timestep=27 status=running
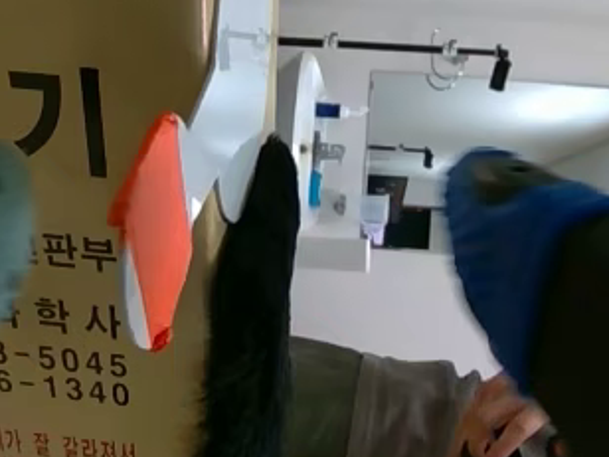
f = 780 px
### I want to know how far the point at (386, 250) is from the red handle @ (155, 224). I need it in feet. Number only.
8.1

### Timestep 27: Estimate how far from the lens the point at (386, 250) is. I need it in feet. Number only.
8.4

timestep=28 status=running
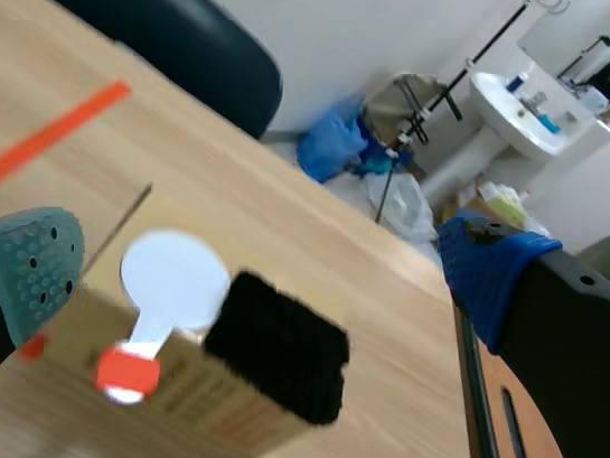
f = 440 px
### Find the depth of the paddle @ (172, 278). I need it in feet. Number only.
0.9

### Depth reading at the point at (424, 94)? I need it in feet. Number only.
7.1

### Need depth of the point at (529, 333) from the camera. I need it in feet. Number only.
0.3

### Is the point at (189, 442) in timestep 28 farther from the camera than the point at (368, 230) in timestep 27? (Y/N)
N.

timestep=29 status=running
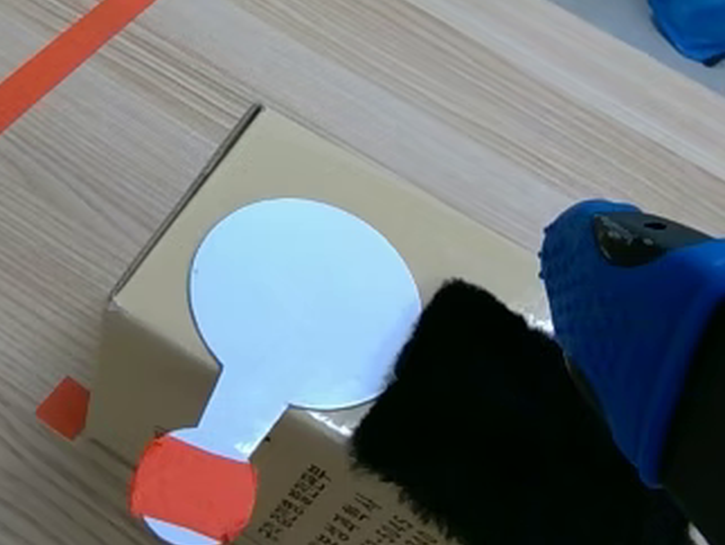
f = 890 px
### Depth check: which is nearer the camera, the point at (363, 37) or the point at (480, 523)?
point at (480, 523)

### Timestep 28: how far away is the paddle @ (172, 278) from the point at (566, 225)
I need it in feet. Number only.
7.7

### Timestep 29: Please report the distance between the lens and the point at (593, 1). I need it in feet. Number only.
5.9

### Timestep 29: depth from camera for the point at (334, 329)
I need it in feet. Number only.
0.8

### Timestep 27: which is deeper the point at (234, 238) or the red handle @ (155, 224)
point at (234, 238)

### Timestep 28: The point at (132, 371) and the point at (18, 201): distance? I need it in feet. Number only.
0.7

